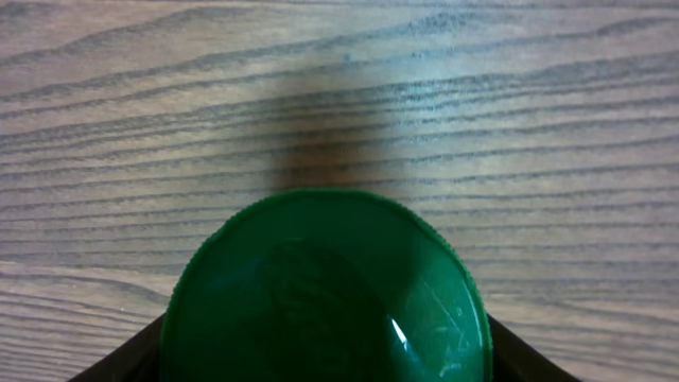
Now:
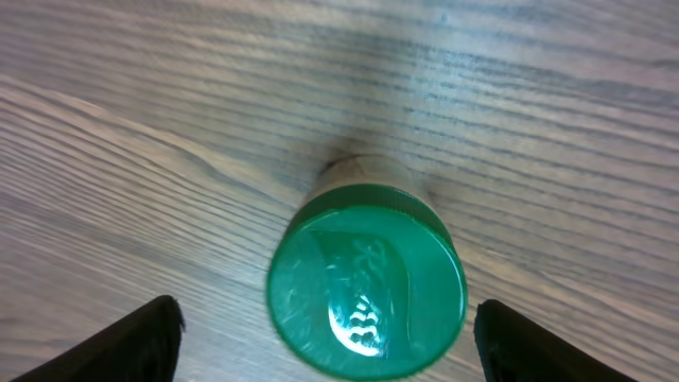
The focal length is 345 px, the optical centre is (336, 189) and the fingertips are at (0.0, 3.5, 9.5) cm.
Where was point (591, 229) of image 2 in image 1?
[603, 236]
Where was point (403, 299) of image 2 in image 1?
out of view
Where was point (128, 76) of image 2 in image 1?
[33, 220]
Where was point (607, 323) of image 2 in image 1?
[667, 340]
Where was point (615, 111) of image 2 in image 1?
[578, 96]
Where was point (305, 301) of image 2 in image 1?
out of view
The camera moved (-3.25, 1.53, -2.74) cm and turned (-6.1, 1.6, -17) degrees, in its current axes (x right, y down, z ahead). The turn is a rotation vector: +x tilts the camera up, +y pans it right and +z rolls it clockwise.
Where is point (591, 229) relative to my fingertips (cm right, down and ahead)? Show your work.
Match in image 1: (603, 236)
Lens distortion: small
Without the rotation = (603, 236) rotated by (6.1, -1.6, 17) degrees = (564, 270)
Disparity in y = 270 - 229 = 41 px
Pixels from centre = 270 - 189 = 81 px
Depth = (focal length * move down - pixels from centre * move ahead) / disparity = (345 * 1.53 - 81 * (-2.74)) / 41 = (527.85 - (-221.94)) / 41 = 749.79 / 41 = 18.3 cm
Right of the camera: about 13.7 cm
Down from the camera: about 2.2 cm
From the fingertips = (right, down, depth) - fingertips = (13.7, 2.2, 18.3) - (0.0, 3.5, 9.5) = (13.7, -1.3, 8.8) cm
Between the fingers? no
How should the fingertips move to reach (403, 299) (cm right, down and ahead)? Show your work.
Match in image 1: out of view, so can't triangulate
Depth by eye: about 11.0 cm
Right of the camera = (x - centre x) * depth / focal length = (403 - 336) * 11.0 / 345 = 2.1 cm
Down from the camera = (y - centre y) * depth / focal length = (299 - 189) * 11.0 / 345 = 3.5 cm
From the fingertips = (right, down, depth) - fingertips = (2.1, 3.5, 11.0) - (0.0, 3.5, 9.5) = (2.1, 0.0, 1.5) cm
Between the fingers? maybe
